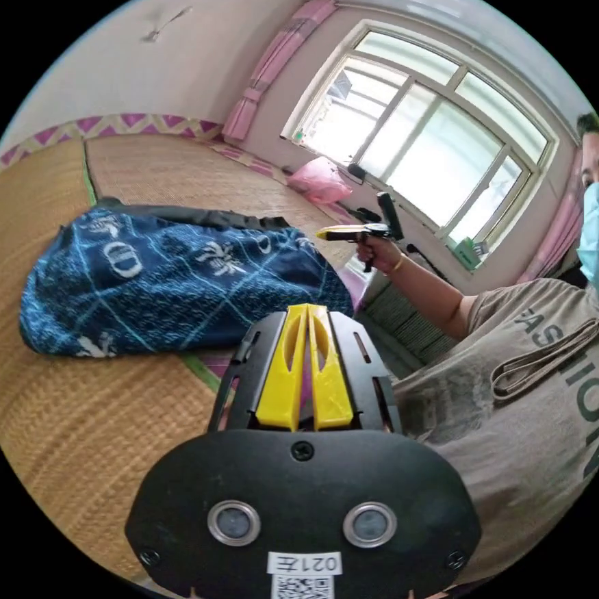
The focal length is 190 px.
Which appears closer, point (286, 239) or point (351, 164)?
point (286, 239)

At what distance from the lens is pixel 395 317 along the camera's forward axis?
72.94 inches

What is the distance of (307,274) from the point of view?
1.388ft

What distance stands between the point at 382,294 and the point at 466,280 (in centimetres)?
89.4

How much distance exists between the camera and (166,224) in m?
0.329

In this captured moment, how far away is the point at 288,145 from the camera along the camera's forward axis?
5.518ft

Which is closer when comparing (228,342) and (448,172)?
(228,342)

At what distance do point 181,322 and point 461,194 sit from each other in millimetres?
2281

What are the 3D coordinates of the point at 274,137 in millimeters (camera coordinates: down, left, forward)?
(-1774, 289, 1686)

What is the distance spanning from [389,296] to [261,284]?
1.757 meters

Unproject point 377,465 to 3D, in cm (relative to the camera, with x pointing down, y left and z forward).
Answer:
(4.7, -2.2, 3.9)

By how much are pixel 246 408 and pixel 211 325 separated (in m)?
0.209

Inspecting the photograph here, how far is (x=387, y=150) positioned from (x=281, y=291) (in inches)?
80.22

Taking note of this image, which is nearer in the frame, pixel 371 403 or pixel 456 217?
pixel 371 403

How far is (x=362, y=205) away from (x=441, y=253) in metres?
0.883

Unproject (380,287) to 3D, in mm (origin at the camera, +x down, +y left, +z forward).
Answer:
(-120, -815, 1827)

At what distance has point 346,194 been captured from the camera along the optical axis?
49.92 inches

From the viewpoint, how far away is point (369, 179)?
62.62 inches

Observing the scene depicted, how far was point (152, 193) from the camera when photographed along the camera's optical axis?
49.2 cm

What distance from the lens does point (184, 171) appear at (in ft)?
2.399

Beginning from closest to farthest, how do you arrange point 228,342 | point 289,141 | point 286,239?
point 228,342, point 286,239, point 289,141

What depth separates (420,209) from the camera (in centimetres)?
152.8

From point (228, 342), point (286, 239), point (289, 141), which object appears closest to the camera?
point (228, 342)
